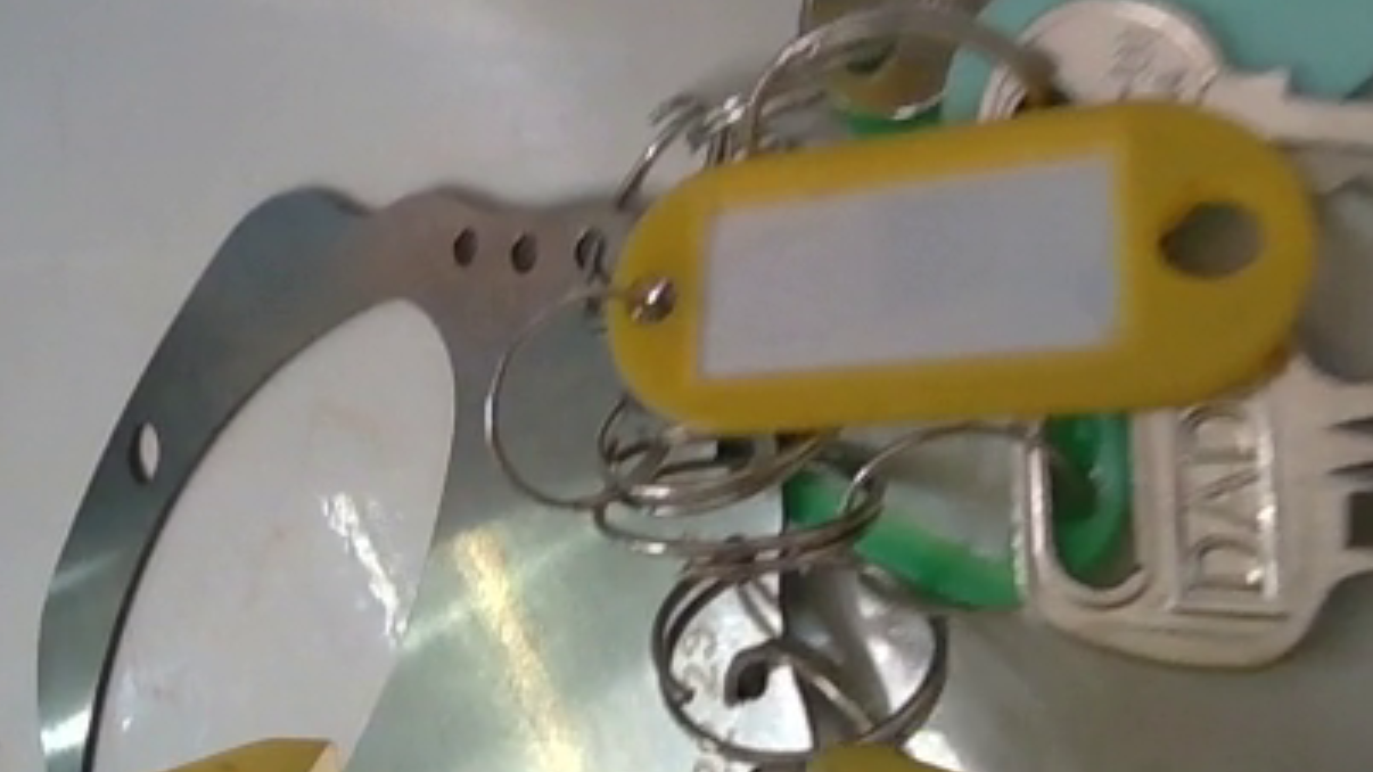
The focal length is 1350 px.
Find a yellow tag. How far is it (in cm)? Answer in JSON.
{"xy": [1063, 257], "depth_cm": 8.8}
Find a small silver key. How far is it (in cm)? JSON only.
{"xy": [1118, 49], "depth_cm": 9.9}
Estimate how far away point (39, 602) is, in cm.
22.0
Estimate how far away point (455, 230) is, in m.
0.151
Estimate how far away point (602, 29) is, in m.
0.137
